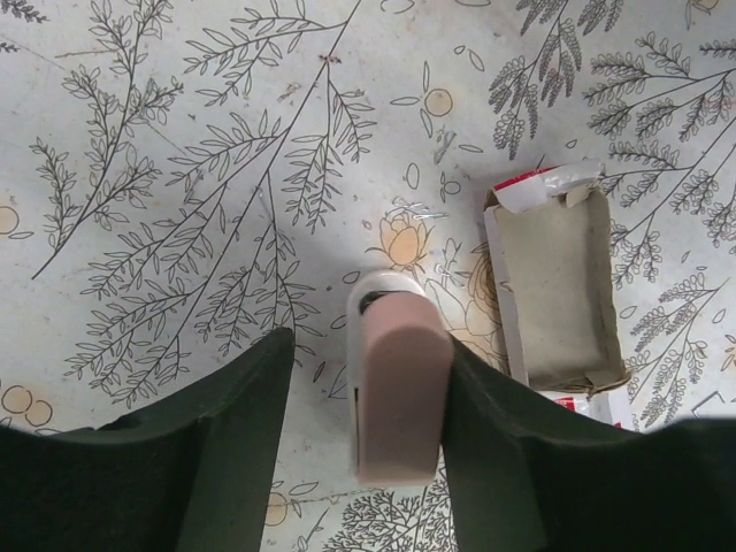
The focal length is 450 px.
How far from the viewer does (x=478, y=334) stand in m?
0.158

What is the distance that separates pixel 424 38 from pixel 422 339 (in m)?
0.102

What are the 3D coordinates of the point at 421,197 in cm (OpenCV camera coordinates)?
(1.7, -2.9, 15.1)

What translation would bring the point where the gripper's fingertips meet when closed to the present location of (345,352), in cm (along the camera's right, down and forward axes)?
(-0.5, 0.6, 0.4)

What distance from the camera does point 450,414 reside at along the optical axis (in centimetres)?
11.5

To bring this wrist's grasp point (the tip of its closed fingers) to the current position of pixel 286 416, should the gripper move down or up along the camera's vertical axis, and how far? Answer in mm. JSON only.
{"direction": "down", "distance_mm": 28}

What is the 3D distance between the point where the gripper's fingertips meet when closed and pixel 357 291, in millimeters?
16

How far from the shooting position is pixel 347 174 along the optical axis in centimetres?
14.8

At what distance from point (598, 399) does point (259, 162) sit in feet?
0.444

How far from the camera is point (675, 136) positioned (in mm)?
157

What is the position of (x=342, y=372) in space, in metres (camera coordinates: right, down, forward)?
(-0.010, 0.031, 0.155)

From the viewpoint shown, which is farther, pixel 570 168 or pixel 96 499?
pixel 570 168

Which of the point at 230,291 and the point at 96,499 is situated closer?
the point at 96,499

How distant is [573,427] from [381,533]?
0.384 feet

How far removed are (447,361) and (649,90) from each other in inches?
4.92

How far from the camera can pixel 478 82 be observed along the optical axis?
149mm

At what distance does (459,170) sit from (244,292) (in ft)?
0.272

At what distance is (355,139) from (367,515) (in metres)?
0.132

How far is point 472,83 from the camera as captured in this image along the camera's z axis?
0.149 metres

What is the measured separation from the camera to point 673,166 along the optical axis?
15.8cm

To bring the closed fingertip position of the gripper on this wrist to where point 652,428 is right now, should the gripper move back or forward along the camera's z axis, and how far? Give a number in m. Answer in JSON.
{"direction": "forward", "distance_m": 0.019}

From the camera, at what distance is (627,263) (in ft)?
0.526

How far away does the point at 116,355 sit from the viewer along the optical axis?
14.7 cm

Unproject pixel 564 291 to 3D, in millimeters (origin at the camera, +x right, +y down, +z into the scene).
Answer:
(67, 3, 156)
